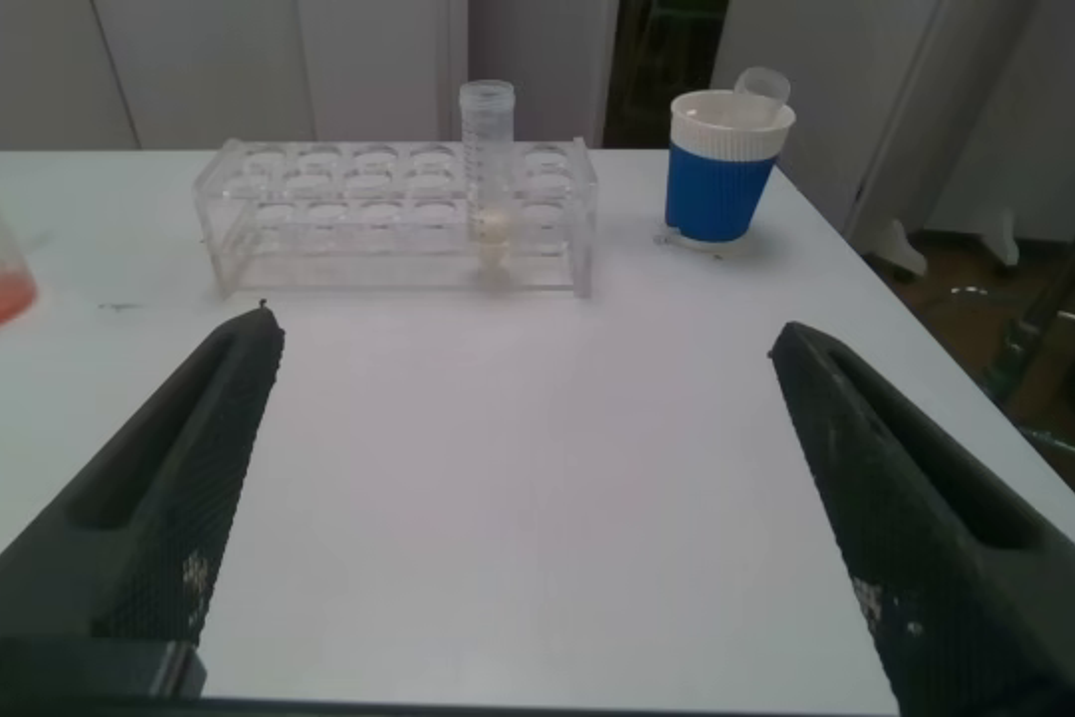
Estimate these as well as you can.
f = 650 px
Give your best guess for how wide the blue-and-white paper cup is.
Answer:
2.5 in
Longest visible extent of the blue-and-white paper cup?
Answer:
3.9 in
